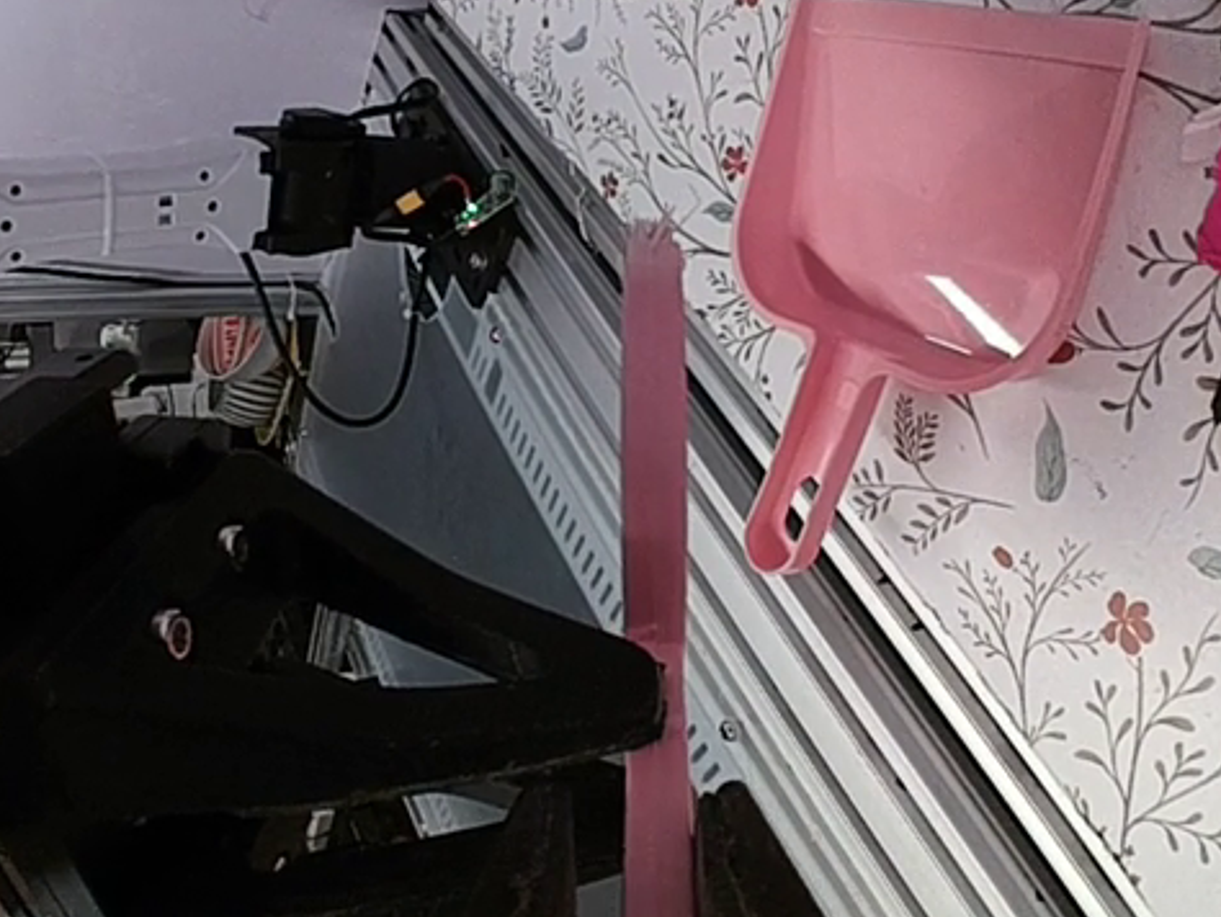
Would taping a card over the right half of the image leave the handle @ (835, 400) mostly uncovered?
no
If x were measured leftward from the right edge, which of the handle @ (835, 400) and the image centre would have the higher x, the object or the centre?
the centre
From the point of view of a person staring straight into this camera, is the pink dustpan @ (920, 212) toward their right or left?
left
